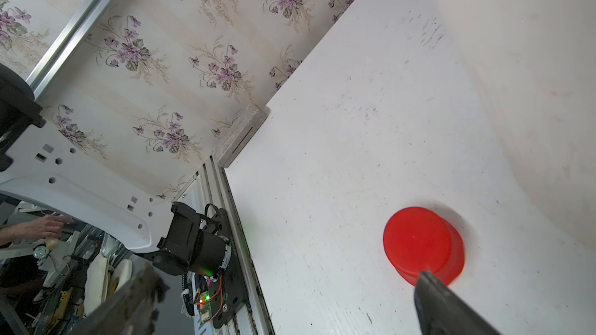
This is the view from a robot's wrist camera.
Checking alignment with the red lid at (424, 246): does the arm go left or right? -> Going by the photo, right.
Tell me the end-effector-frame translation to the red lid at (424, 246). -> Move the gripper 134 mm to the right, 109 mm down and 117 mm forward.
